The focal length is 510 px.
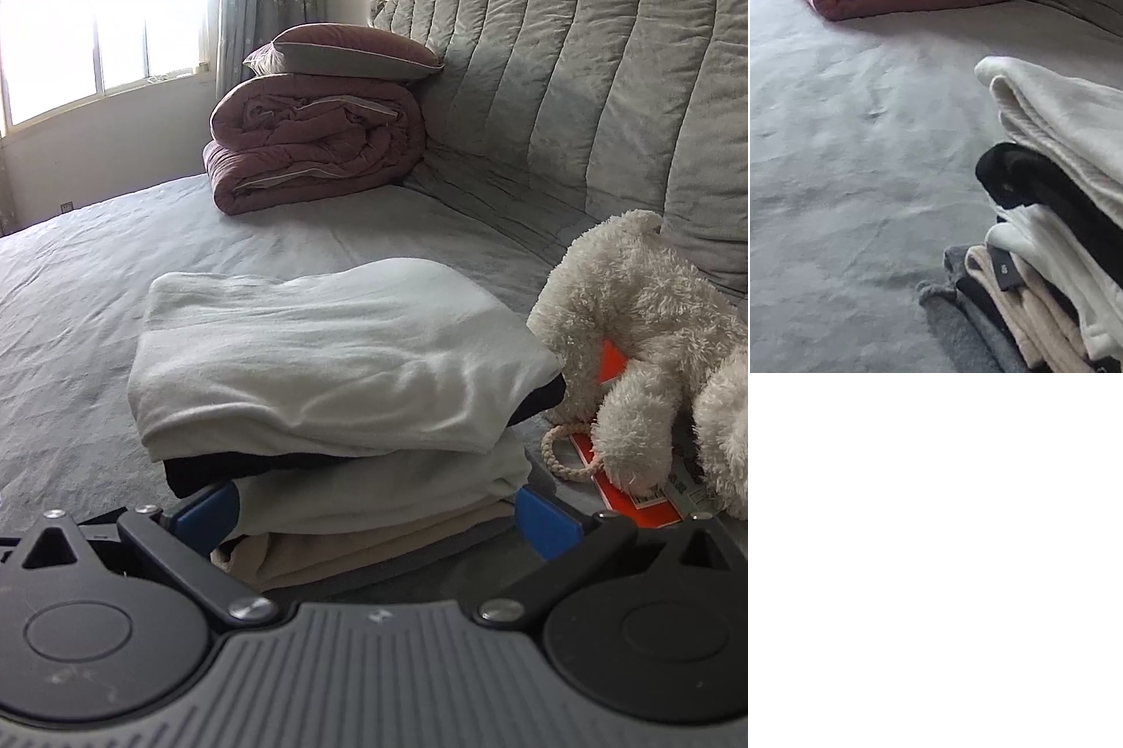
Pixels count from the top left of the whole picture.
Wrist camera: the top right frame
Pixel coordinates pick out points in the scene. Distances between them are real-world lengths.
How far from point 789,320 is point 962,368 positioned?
10.5 cm

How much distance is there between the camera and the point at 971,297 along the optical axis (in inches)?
11.02

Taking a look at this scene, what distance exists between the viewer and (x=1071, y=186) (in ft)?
0.58

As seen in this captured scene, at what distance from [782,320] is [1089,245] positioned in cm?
18.8

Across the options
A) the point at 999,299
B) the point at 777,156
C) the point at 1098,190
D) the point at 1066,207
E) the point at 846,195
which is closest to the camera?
the point at 1098,190

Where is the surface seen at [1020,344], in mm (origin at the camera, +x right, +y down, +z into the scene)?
(41, 74, 232)

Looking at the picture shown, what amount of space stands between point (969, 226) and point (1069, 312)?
0.15 meters

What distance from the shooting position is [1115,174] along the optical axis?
0.492 ft

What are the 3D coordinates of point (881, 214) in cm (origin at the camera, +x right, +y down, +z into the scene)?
(-4.0, 2.0, 37.0)

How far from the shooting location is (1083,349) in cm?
20.1

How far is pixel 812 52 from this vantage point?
69.3cm

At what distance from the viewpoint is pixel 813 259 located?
327 millimetres

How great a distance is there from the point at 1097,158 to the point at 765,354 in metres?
0.20

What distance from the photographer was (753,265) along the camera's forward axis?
319mm

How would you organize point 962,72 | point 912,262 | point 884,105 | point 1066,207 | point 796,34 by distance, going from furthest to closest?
point 796,34
point 962,72
point 884,105
point 912,262
point 1066,207

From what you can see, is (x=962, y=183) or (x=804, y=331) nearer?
(x=804, y=331)

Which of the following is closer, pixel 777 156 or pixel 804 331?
pixel 804 331

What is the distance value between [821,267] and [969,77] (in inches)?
14.01

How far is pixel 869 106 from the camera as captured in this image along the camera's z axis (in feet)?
1.73

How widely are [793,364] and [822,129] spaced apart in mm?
278

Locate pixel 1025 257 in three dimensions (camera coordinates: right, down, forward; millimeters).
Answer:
(41, 32, 229)

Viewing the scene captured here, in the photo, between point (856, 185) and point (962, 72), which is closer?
point (856, 185)

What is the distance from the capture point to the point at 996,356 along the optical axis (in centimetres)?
25.2
